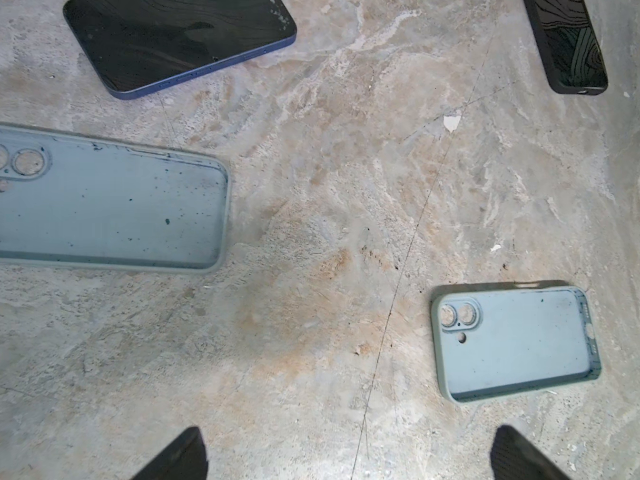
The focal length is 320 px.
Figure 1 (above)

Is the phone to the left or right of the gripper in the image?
left

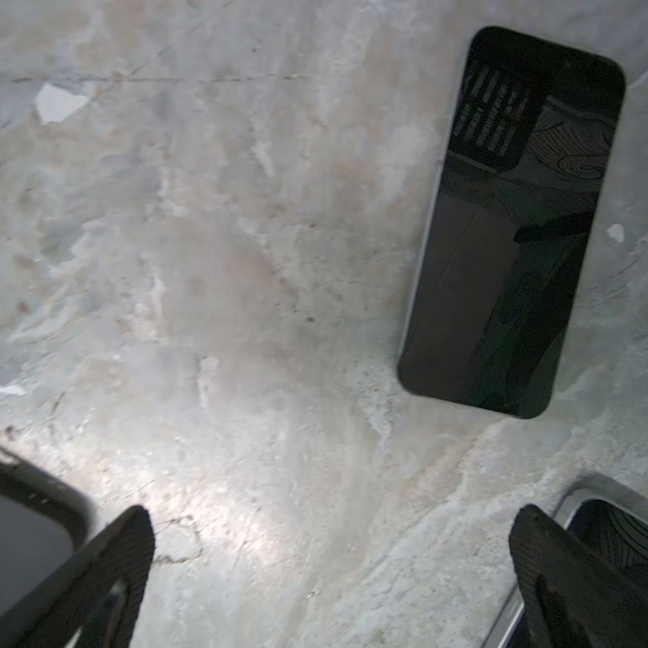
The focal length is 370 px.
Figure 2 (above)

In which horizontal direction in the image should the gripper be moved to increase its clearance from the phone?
left

